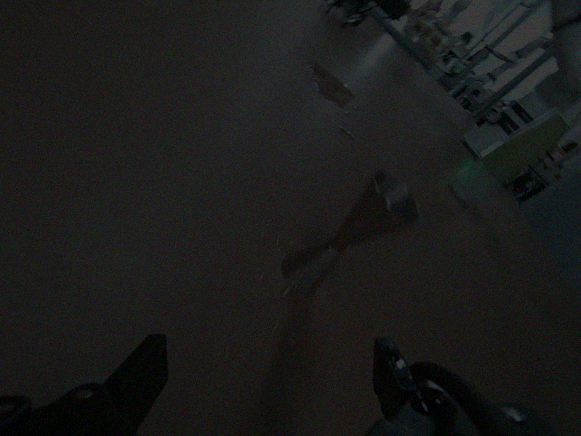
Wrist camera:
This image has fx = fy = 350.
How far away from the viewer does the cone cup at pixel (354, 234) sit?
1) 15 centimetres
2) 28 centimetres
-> 2) 28 centimetres
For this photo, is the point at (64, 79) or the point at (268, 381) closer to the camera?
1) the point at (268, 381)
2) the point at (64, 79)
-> 1) the point at (268, 381)
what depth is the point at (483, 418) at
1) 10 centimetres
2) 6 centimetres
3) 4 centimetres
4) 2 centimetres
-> 1) 10 centimetres
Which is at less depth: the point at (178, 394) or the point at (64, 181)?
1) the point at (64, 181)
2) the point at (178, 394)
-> 2) the point at (178, 394)
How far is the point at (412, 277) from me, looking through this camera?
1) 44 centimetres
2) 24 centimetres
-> 1) 44 centimetres
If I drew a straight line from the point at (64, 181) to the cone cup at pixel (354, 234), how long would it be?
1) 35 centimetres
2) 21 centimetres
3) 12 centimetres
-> 2) 21 centimetres
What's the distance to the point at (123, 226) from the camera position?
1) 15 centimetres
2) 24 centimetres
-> 2) 24 centimetres
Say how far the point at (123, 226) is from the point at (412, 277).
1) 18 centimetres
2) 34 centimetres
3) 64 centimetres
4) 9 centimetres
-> 2) 34 centimetres
